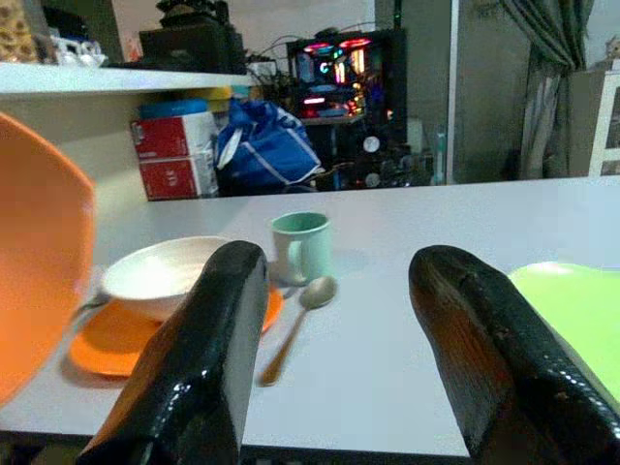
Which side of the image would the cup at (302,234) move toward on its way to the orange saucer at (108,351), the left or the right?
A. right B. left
B
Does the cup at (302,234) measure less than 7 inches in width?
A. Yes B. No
A
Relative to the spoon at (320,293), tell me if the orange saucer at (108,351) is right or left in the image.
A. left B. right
A
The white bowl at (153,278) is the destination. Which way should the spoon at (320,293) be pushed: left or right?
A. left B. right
A
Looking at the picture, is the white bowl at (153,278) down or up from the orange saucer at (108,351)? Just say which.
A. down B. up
B
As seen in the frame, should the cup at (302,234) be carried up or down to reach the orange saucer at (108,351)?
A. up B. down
B
